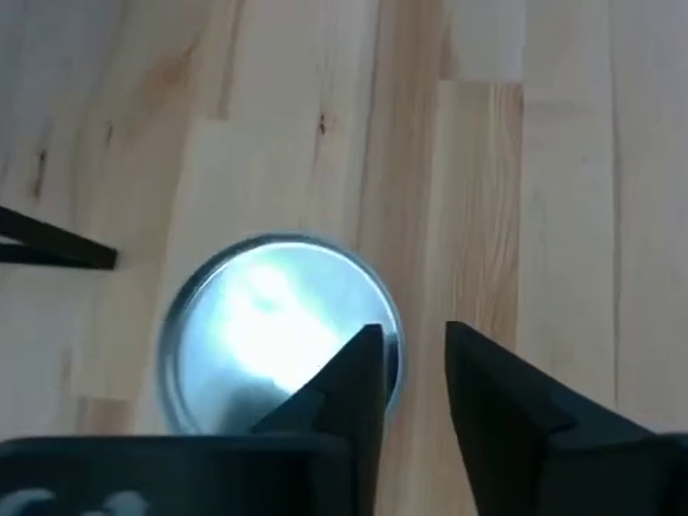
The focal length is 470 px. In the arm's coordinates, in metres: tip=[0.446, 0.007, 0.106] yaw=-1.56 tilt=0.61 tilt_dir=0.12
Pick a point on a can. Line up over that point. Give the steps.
Can: at (281, 298)
Going straight down, the gripper lands at: (412, 365)
Error right in the picture ≈ -0.062 m
Error up in the picture ≈ 0.032 m
Picture right, in the arm's axes = (cos(yaw), sin(yaw)) = (cos(-1.56), sin(-1.56)) = (0.011, -1.000)
Picture up, in the arm's axes = (-sin(yaw), cos(yaw)) = (1.000, 0.011)
Move = error right × picture right + error up × picture up = -0.062 × (0.011, -1.000) + 0.032 × (1.000, 0.011) = (0.031, 0.062) m
Goal = tip + move = (0.446, 0.007) + (0.031, 0.062) = (0.477, 0.069) m
Length of the move = √(0.031² + 0.062²) = 0.069 m
Lined up before moving (within 0.02 m)? 0.069 ≥ 0.02, so no
